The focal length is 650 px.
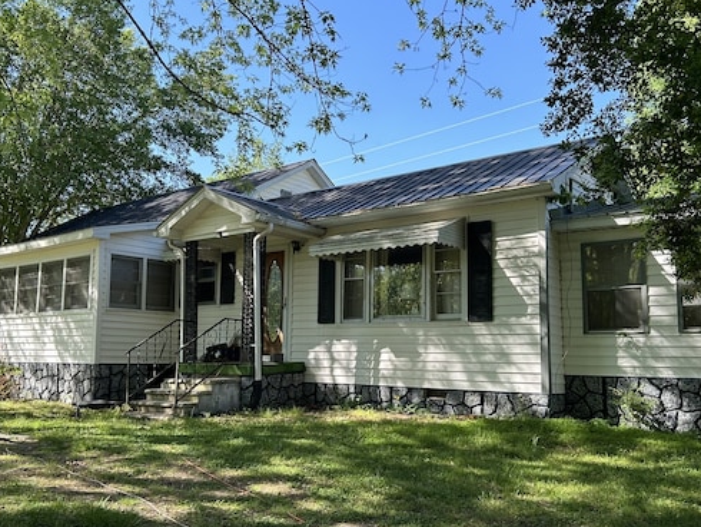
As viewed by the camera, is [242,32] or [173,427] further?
[173,427]

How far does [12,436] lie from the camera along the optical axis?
8036 mm

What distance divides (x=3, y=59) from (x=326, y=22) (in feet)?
51.3

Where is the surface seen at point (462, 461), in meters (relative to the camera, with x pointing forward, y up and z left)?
(6.81, -2.08, -1.17)

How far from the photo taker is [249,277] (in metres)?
11.2

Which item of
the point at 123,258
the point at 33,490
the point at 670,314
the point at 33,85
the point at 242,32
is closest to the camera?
the point at 33,490

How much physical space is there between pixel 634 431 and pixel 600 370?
1353 mm

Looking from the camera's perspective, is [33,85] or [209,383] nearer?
[209,383]

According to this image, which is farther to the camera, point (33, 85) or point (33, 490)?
point (33, 85)

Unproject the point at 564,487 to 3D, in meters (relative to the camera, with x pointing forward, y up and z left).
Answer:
(5.91, -2.02, -1.93)

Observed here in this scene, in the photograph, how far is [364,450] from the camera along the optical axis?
7.23m

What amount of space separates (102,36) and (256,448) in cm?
1591

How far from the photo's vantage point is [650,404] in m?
8.81

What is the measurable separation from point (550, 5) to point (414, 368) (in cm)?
643

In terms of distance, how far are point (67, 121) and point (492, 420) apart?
16.3 m

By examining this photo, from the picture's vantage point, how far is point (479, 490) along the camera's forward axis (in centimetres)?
581

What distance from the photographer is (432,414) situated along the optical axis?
984cm

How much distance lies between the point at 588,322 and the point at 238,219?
5.90 meters

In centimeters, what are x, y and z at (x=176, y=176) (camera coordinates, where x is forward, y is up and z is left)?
(2177, 293, 589)

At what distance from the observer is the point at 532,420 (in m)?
8.58

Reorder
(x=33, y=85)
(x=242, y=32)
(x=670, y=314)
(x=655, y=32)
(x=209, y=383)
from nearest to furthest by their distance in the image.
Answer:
(x=655, y=32)
(x=242, y=32)
(x=670, y=314)
(x=209, y=383)
(x=33, y=85)

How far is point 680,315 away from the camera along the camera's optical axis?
878 cm

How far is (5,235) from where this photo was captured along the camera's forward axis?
20874mm
